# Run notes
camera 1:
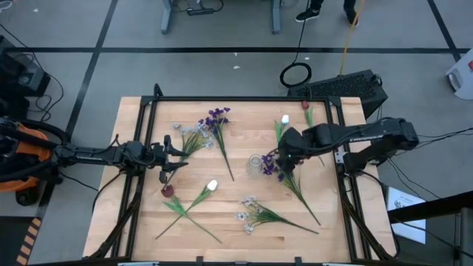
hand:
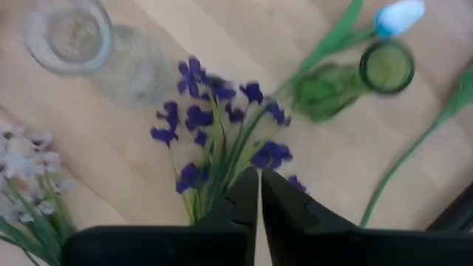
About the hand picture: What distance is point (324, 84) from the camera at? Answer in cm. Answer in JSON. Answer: {"value_cm": 26.5}
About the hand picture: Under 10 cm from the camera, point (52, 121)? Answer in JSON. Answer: {"value": false}
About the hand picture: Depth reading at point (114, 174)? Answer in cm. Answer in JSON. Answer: {"value_cm": 26.9}
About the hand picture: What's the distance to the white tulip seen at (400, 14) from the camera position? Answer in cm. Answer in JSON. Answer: {"value_cm": 24.3}
